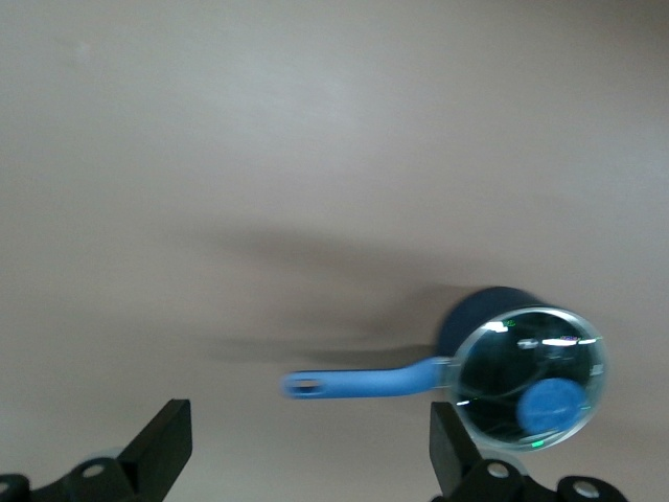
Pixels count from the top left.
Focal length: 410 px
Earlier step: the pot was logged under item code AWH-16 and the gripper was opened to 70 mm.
Operator: What depth does the camera see the spot at (x=616, y=132) at? Roughly is fine.
Robot: ~46 centimeters.
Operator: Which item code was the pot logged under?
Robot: AWH-16
Operator: Give the depth of the spot at (x=583, y=21) relative to the camera. Roughly is fine.
Robot: ~43 centimeters.
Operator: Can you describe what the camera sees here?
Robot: A small dark pot with a long blue handle and a clear lid with a blue knob sits on a plain, pale greyish-beige surface. The black fingers of a gripper reach in from the bottom edge, one on the left and one on the right close to the pot. A soft shadow spreads across the surface beside the pot.
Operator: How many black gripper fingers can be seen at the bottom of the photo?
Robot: Two black gripper fingers can be seen.
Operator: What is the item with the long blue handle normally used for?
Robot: It is normally used for cooking or heating food on a stove.
Operator: What's the front-to-back distance from the handle @ (x=361, y=384) to the spot at (x=324, y=202), relative to the camera? Roughly is fine.
Robot: ~6 centimeters.
Operator: What's the distance to the spot at (x=416, y=77) from the camera position? Roughly is fine.
Robot: ~44 centimeters.
